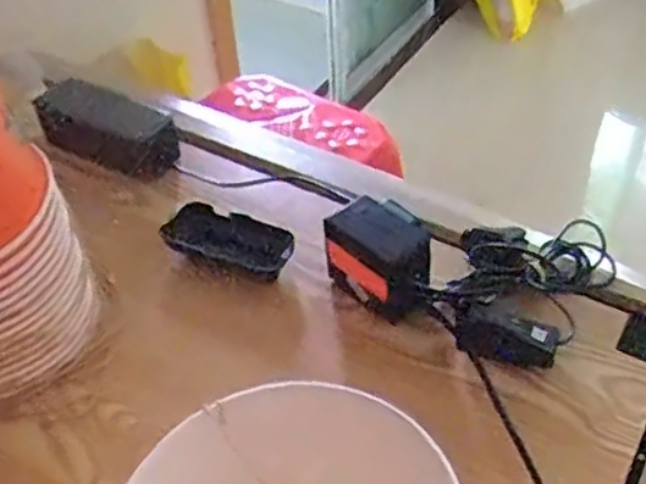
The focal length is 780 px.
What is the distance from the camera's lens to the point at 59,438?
1.897 ft

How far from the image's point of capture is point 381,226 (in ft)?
1.975

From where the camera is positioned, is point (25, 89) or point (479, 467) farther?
point (25, 89)

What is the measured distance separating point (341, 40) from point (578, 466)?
1980 millimetres

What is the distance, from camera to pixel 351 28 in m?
2.334

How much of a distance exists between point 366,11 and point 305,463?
6.821ft

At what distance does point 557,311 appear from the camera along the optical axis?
58.2cm

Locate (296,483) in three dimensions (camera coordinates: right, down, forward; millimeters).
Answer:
(-14, 125, 400)

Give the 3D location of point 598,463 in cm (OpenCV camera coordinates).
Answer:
(19.3, 15.6, 51.7)

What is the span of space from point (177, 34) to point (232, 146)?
2.549ft

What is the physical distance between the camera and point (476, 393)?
1.847ft

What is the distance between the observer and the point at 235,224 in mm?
671

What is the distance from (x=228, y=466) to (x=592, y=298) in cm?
35.5

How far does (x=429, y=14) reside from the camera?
2.484m

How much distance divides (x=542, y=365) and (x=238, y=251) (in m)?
0.265

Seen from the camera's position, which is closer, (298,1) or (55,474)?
(55,474)

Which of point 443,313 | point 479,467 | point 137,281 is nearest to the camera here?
point 479,467

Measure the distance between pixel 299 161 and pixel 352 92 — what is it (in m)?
1.730

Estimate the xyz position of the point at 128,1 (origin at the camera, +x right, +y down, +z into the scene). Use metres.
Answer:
(-0.343, -0.431, 1.481)

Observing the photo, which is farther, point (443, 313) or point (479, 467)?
point (443, 313)

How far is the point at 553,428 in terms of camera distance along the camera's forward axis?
0.541m

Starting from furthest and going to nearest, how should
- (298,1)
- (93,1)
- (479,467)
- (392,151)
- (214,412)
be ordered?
(298,1) → (93,1) → (392,151) → (479,467) → (214,412)

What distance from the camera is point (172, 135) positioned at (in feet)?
2.530
